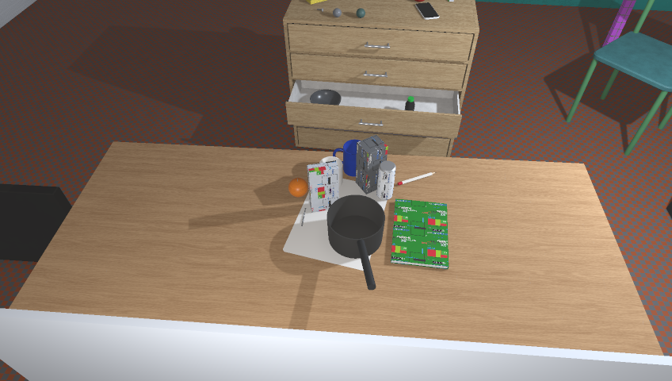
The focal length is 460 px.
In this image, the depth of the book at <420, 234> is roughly 1.38m.
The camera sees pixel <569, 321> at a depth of 1.20m.
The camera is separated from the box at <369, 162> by 1.41m.
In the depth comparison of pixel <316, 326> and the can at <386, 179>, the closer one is pixel <316, 326>.
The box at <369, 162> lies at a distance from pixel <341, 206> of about 0.16m.
